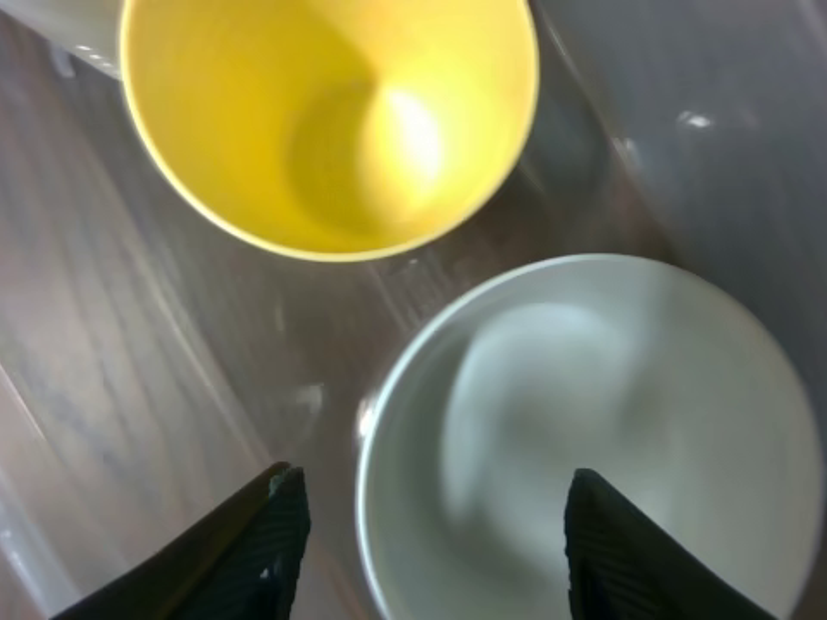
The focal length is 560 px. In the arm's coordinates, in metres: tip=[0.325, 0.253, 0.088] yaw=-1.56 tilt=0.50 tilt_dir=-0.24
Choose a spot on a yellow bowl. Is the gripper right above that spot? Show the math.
Yellow bowl: pixel (333, 112)
Going straight down, the gripper lands at: (392, 426)
Offset right in the picture ≈ -0.022 m
Offset up in the picture ≈ 0.103 m
Picture right, in the arm's axes = (cos(yaw), sin(yaw)) = (cos(-1.56), sin(-1.56)) = (0.011, -1.000)
Picture up, in the arm's axes = (-sin(yaw), cos(yaw)) = (1.000, 0.011)
Move = offset right · picture right + offset up · picture up = -0.022 · (0.011, -1.000) + 0.103 · (1.000, 0.011) = (0.103, 0.023) m
Target = tip + move = (0.325, 0.253) + (0.103, 0.023) = (0.428, 0.276) m
Length of the move = √(0.103² + 0.023²) = 0.106 m
Lined up (within 0.02 m)? 0.106 ≥ 0.02, so no
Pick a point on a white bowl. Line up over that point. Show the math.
White bowl: pixel (596, 364)
Going straight down, the gripper lands at: (392, 426)
Offset right in the picture ≈ 0.070 m
Offset up in the picture ≈ 0.020 m
Picture right, in the arm's axes = (cos(yaw), sin(yaw)) = (cos(-1.56), sin(-1.56)) = (0.011, -1.000)
Picture up, in the arm's axes = (-sin(yaw), cos(yaw)) = (1.000, 0.011)
Move = offset right · picture right + offset up · picture up = 0.070 · (0.011, -1.000) + 0.020 · (1.000, 0.011) = (0.021, -0.070) m
Target = tip + move = (0.325, 0.253) + (0.021, -0.070) = (0.346, 0.183) m
Length of the move = √(0.021² + (-0.070)²) = 0.073 m
Lined up to begin with (within 0.02 m)? 0.073 ≥ 0.02, so no
